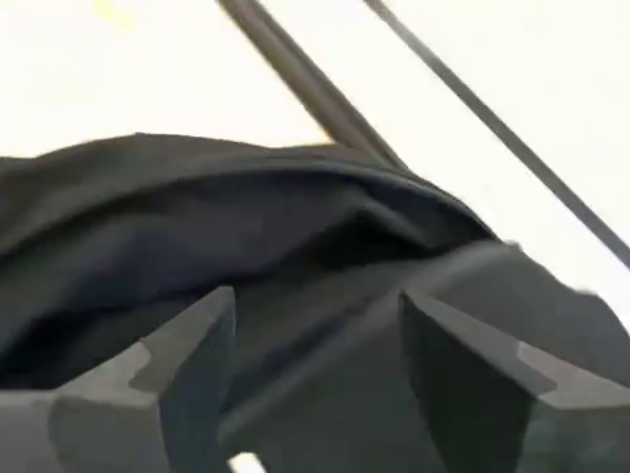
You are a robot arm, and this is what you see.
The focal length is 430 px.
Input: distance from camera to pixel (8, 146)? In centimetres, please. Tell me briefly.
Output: Somewhere near 23.0cm.
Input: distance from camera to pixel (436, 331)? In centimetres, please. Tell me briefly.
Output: Somewhere near 8.8cm.
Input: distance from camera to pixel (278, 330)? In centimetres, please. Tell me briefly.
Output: Somewhere near 17.9cm.
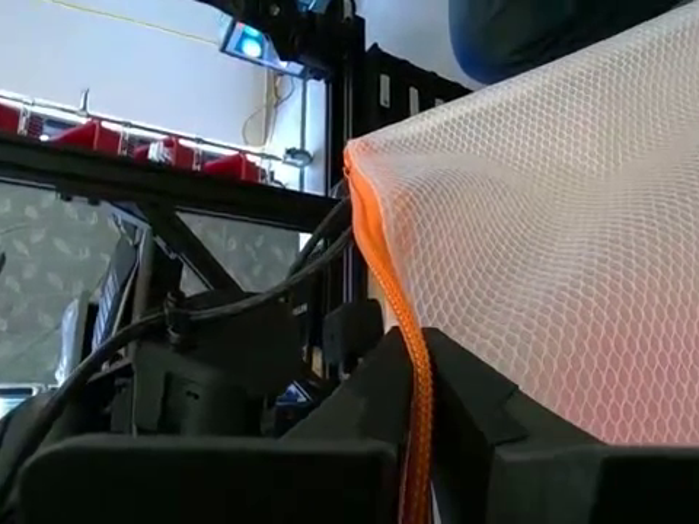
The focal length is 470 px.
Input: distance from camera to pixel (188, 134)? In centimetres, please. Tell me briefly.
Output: Somewhere near 255.2cm.
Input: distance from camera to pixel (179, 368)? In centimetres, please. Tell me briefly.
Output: Somewhere near 22.9cm.
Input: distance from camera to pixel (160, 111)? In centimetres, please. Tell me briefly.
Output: Somewhere near 247.3cm.
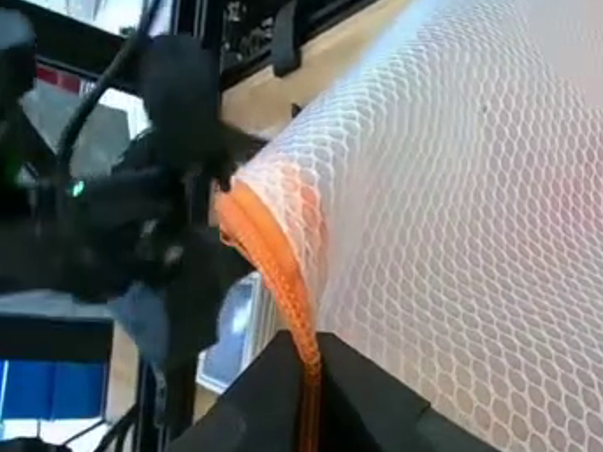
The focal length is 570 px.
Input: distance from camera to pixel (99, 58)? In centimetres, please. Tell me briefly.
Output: Somewhere near 44.6cm.
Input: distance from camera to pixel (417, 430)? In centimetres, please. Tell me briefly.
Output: Somewhere near 6.6cm.
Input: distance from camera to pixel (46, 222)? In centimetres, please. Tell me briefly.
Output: Somewhere near 25.4cm.
